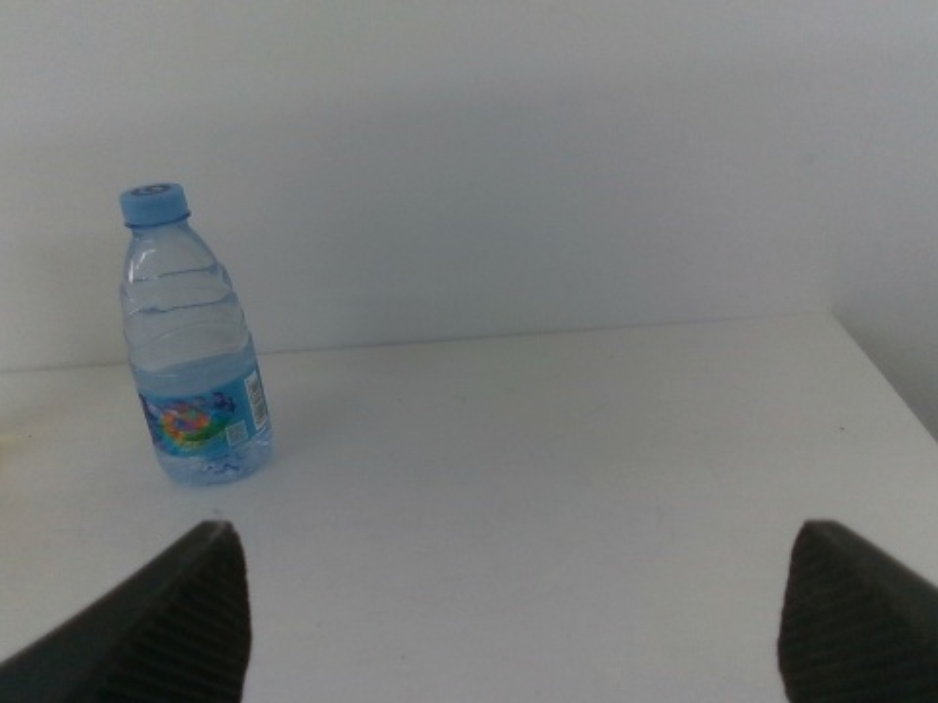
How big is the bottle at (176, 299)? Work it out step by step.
Real span ~ 16.9 cm
Edges: (144, 185), (227, 481)
Apparent span = sqrt((227 - 144)**2 + (481 - 185)**2) = 307 px
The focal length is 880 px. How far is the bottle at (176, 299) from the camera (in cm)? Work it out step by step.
Depth = focal length * real span / apparent span = 880 * 16.9 / 307 = 48.4 cm
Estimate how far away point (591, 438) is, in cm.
51.6
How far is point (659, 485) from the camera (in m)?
0.467
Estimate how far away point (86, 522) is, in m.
0.486
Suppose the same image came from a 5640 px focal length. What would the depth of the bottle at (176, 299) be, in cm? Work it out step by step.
Depth = focal length * real span / apparent span = 5640 * 16.9 / 307 = 310.5 cm
